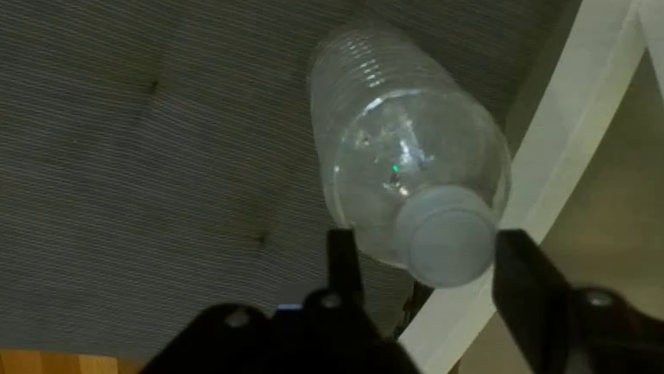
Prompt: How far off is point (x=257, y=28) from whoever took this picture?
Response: 0.330 meters

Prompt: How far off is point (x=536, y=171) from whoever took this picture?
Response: 0.328 meters

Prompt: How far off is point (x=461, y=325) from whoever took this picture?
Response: 0.363 meters

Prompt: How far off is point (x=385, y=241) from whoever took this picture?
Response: 0.195 meters

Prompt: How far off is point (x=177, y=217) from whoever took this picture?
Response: 0.373 meters

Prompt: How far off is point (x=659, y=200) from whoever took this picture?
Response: 0.593 meters

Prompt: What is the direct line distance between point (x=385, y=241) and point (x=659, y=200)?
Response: 0.490 meters

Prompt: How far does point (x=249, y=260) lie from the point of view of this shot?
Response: 0.397 meters

